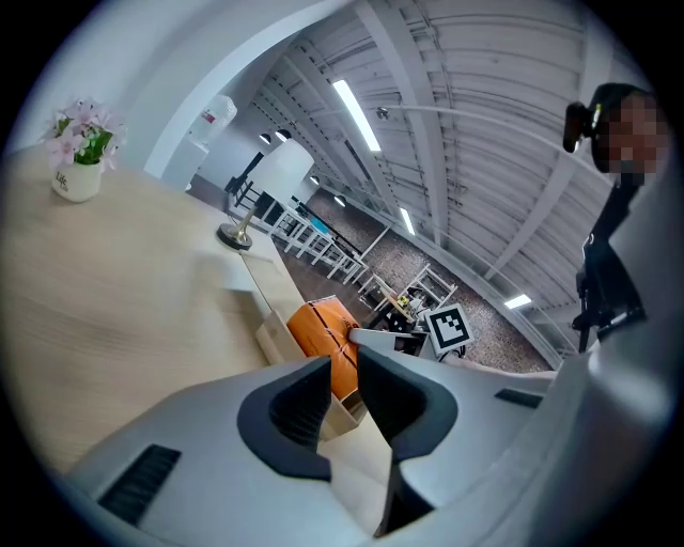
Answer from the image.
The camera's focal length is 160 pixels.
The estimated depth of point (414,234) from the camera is 4.3 m.
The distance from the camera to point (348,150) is 3.4 m.
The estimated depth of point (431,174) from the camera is 2.1 m.
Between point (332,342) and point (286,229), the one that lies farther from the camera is point (286,229).
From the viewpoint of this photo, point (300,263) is 3.3 m away.
